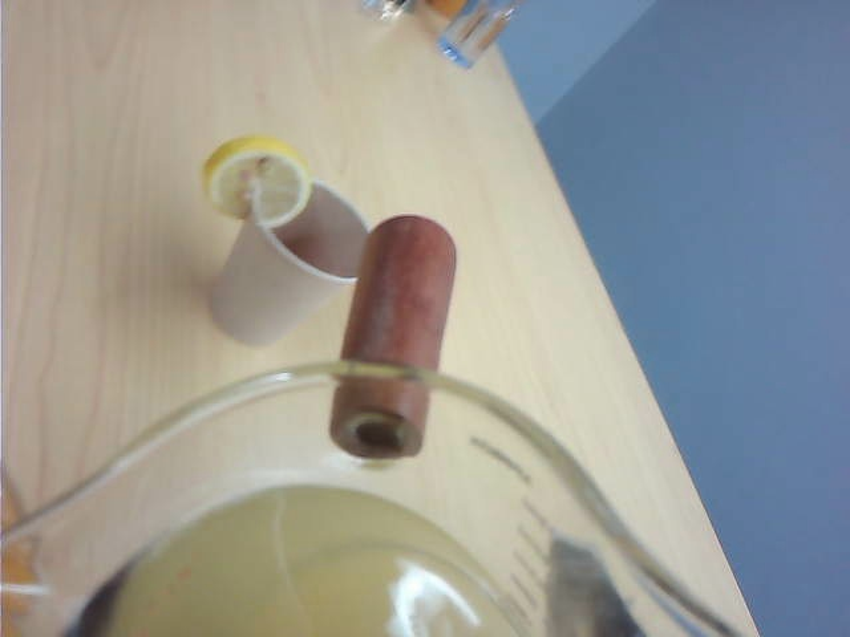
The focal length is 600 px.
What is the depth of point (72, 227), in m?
0.350
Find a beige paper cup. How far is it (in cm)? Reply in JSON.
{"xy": [272, 272], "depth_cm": 32.3}
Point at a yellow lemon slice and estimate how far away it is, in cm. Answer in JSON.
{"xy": [255, 177], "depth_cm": 31.9}
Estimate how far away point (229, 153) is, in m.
0.306
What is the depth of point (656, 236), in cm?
195.9
